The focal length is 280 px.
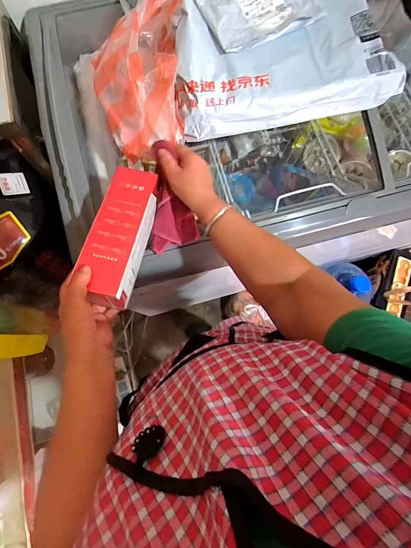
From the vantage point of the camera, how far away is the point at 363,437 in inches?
6.91

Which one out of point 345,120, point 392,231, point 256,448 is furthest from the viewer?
point 392,231

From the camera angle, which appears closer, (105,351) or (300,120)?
(105,351)

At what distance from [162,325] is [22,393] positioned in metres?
0.656

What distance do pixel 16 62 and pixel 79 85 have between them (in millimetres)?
131

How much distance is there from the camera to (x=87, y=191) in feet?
1.598

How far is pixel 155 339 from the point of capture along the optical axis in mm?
1213

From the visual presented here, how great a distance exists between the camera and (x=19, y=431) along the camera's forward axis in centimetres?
57.3

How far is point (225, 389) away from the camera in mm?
234

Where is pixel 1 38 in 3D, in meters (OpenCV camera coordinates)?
(-0.354, -0.409, 0.444)

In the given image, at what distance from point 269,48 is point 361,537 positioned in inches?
23.69

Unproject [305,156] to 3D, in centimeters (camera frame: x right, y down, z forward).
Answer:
(28.7, -34.2, 80.0)

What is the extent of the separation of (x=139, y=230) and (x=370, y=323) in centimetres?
30.1

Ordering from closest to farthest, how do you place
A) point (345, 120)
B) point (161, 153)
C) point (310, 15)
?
point (161, 153) → point (310, 15) → point (345, 120)

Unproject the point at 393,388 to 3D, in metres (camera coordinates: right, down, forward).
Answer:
(0.113, 0.068, 0.177)

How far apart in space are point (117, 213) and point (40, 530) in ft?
1.159

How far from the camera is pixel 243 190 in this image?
76.6 centimetres

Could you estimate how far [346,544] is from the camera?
0.146 m

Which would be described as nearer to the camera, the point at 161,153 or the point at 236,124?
the point at 161,153

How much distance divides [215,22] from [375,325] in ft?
1.740

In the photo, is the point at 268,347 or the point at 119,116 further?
the point at 119,116

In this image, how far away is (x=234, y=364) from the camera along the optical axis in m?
0.248

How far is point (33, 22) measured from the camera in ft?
1.721
